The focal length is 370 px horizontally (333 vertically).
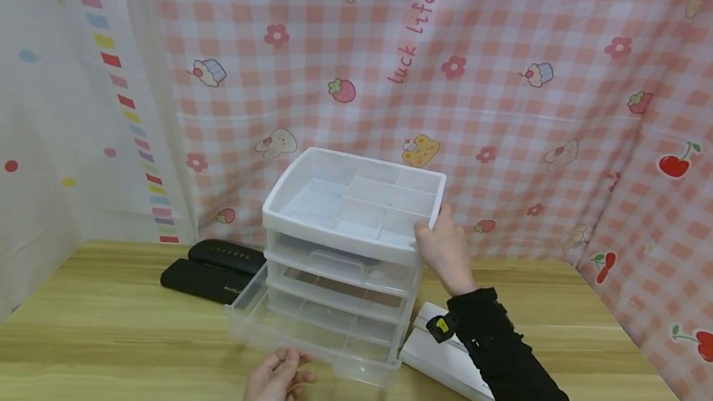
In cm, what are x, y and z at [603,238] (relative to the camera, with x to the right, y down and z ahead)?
(48.2, 8.1, 71.0)

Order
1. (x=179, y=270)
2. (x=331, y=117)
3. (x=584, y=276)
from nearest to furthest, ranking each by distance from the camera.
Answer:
(x=331, y=117) < (x=179, y=270) < (x=584, y=276)

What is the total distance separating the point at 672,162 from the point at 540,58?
286 mm

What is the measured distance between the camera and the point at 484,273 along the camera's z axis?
0.758 meters

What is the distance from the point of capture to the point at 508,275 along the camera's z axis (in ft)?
2.468

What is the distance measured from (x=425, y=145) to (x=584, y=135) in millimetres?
271

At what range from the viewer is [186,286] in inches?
25.46

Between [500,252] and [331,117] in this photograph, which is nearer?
[331,117]

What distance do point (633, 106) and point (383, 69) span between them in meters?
0.419

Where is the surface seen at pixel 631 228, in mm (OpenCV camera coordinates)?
(492, 56, 650)

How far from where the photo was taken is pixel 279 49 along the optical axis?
48.8 centimetres

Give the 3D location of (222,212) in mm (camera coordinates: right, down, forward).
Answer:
(-256, 25, 704)

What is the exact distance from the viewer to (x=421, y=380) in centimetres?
53.9

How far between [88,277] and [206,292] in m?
0.212

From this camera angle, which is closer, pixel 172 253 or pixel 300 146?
pixel 300 146

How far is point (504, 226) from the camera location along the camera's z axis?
72.8 cm

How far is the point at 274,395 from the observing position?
413 millimetres

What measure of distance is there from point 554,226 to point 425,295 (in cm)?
31.9

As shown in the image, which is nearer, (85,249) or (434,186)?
(434,186)

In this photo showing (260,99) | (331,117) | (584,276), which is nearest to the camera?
(260,99)

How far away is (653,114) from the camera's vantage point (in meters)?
0.571

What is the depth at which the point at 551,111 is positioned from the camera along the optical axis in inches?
22.77

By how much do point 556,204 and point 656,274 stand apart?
193 mm
